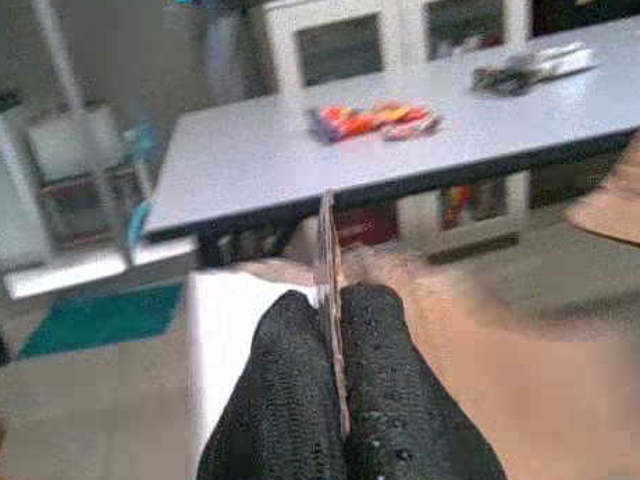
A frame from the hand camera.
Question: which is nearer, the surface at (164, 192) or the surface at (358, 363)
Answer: the surface at (358, 363)

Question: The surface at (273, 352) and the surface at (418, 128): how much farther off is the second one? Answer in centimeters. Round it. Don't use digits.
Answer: sixty-seven centimetres

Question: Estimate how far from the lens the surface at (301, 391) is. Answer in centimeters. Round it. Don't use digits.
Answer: seven centimetres

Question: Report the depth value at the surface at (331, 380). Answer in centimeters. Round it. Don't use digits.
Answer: seven centimetres

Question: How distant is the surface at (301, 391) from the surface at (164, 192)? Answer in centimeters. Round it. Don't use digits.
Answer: sixty-six centimetres

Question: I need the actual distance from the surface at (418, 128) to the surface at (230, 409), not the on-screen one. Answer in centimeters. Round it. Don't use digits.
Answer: seventy centimetres

